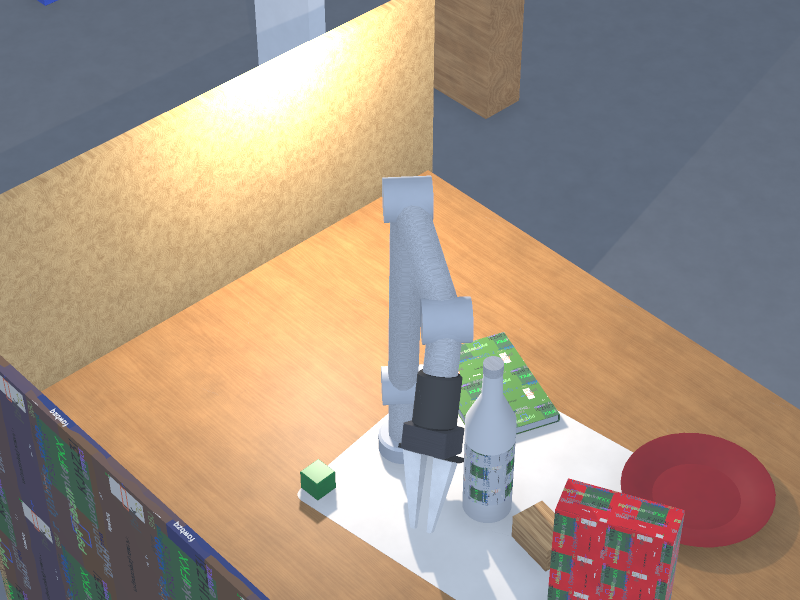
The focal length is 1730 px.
please estimate depth for the spot at pixel (627, 4)
Measure in meters. A rough figure will do. Format: JSON
Answer:
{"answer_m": 5.2}
Determine the distance from the plate at (703, 486) to the block at (535, 532). Measure in meters. A rough figure will do. Format: JSON
Answer:
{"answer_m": 0.3}
What distance is the spot at pixel (387, 372) from the camera at, in meters? A rough figure will do. Format: JSON
Answer:
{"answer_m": 2.7}
Give me the range from the camera to the block at (535, 532). Measure in meters. A rough figure will do. Format: JSON
Answer:
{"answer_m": 2.6}
From where this photo was taken, how far away is the bottle at (489, 449), in meters? A rough figure will do. Format: JSON
Answer:
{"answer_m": 2.5}
Distance, the bottle at (489, 449) to the cube at (318, 479), in meters? A rough figure will do. Format: JSON
Answer:
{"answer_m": 0.3}
